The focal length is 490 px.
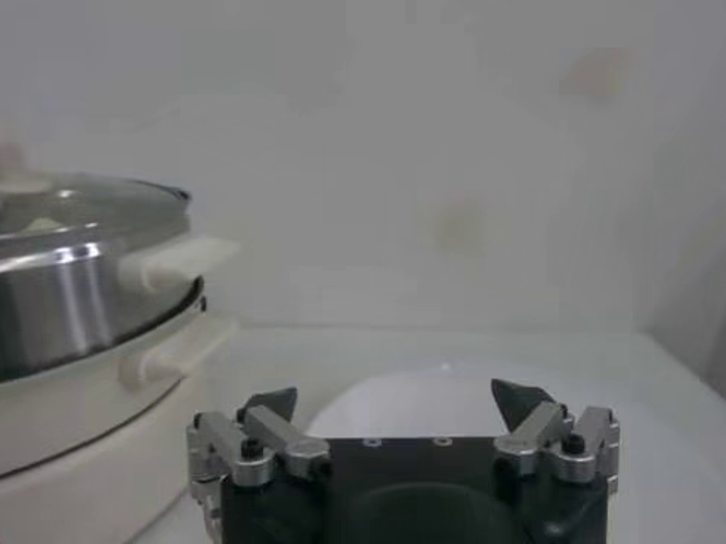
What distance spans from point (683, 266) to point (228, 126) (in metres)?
0.614

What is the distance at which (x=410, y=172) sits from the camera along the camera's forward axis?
2.010 feet

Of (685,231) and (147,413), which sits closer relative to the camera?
(147,413)

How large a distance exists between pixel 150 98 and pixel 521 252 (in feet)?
1.665

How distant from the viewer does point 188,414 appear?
361 mm

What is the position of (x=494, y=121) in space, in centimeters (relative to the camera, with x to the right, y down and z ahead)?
(15.9, -18.1, 58.7)

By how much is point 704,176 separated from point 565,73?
0.720ft

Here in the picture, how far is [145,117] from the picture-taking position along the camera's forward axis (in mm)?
618

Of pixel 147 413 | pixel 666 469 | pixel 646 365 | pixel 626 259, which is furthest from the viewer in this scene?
pixel 626 259

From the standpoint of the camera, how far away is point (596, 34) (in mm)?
550

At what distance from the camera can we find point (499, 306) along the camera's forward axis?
66.0 cm

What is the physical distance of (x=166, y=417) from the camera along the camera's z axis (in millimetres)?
336

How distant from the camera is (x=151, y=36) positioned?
0.584m

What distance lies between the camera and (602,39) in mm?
551

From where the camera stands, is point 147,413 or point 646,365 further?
point 646,365

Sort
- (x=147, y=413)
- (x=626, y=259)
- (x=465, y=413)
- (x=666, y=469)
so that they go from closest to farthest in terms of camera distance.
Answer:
(x=147, y=413) → (x=666, y=469) → (x=465, y=413) → (x=626, y=259)

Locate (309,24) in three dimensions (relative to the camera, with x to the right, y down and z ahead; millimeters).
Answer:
(-62, -286, 567)

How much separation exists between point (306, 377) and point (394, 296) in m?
0.181

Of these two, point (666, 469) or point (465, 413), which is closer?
point (666, 469)

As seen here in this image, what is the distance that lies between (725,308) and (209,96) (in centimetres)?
72.8

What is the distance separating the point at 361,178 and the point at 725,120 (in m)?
0.441

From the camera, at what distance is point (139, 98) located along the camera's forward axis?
610mm

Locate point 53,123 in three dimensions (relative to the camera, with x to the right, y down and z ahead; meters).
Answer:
(-0.398, -0.191, 0.633)
